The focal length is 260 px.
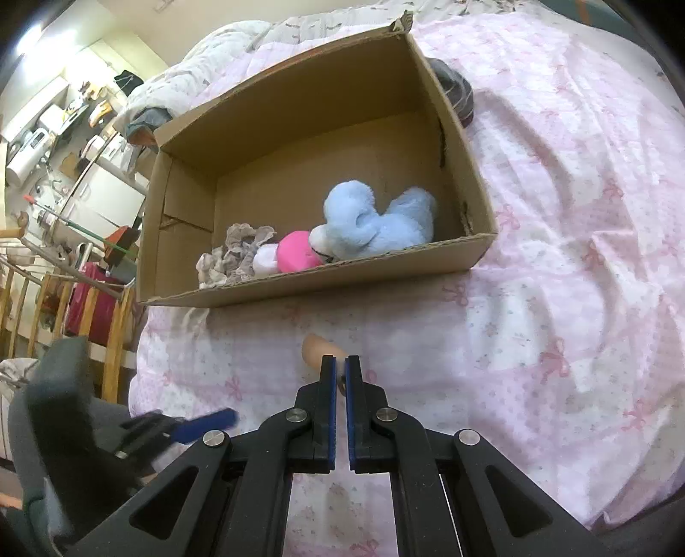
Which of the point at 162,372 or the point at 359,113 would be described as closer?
the point at 359,113

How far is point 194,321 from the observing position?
0.869ft

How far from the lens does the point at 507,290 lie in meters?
0.153

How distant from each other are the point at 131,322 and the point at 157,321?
53.15 inches

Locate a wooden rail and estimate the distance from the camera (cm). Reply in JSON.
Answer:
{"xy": [116, 326], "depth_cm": 110.0}

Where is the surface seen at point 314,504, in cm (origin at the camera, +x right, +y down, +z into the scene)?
(-1.9, 14.9, 14.5)

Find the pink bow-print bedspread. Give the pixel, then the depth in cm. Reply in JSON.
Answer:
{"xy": [556, 257], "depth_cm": 15.3}

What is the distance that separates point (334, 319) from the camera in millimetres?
198

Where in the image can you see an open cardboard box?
[385,265]

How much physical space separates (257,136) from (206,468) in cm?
29.4

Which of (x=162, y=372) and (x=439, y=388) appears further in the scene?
(x=162, y=372)

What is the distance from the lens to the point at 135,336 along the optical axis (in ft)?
4.032

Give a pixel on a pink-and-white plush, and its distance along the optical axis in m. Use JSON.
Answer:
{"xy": [295, 255], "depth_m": 0.198}

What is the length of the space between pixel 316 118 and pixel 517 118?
22.1cm

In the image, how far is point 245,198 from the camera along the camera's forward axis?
0.280m

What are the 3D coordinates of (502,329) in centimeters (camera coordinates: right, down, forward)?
(10.2, 2.0, 14.3)

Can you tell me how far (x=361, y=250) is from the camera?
15.2 centimetres

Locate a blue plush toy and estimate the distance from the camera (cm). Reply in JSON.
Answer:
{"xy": [377, 223], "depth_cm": 15.5}

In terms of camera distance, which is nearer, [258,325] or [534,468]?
[534,468]

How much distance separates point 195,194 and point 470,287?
309 mm

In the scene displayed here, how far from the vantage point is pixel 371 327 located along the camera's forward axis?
18.4 cm

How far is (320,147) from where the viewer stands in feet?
0.817

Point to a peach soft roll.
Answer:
(319,349)
